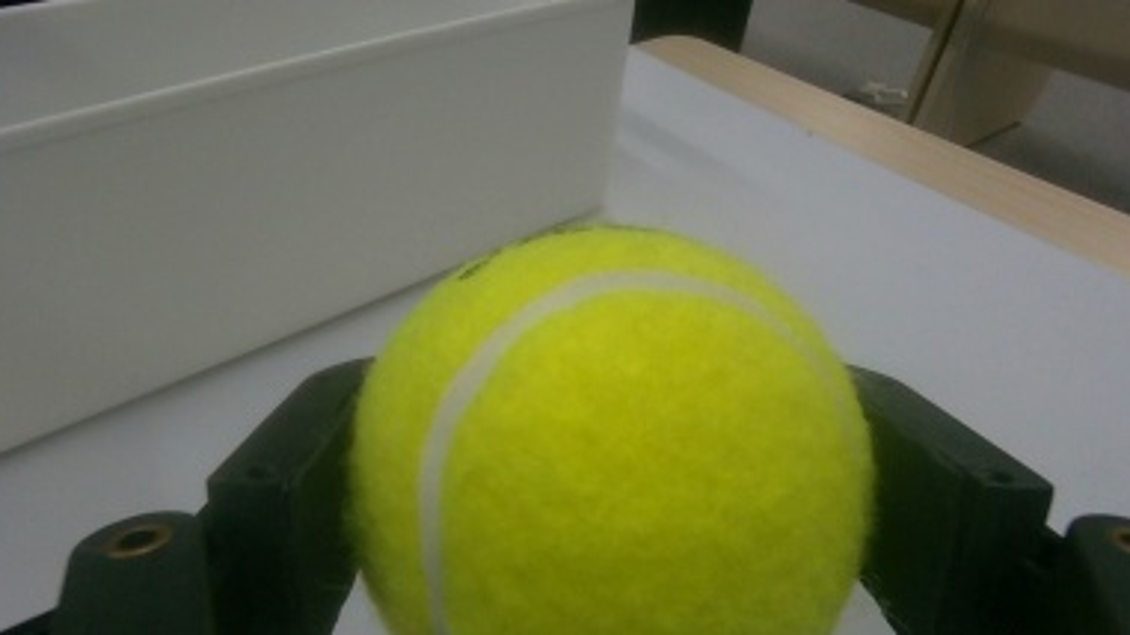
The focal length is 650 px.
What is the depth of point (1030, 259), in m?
0.266
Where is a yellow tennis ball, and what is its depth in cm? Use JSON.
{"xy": [612, 452], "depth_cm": 6.3}
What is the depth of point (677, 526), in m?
0.063
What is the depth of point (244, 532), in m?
0.065
